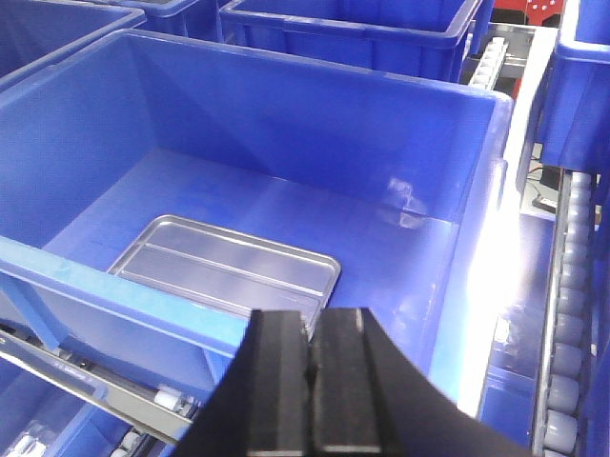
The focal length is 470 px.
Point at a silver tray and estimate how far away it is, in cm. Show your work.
Location: (224, 270)
Edge pixels: (131, 245), (329, 297)
Apparent size = sqrt((329 - 131)^2 + (297 - 245)^2) = 205 px
Physical size ≈ 23.6 cm
Distance = focal length * physical size / apparent size = 470 * 23.6 / 205 = 54.1 cm
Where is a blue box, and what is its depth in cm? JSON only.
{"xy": [315, 132], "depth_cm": 55.5}
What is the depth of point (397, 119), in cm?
49.4
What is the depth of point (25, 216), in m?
0.511
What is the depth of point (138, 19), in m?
0.628
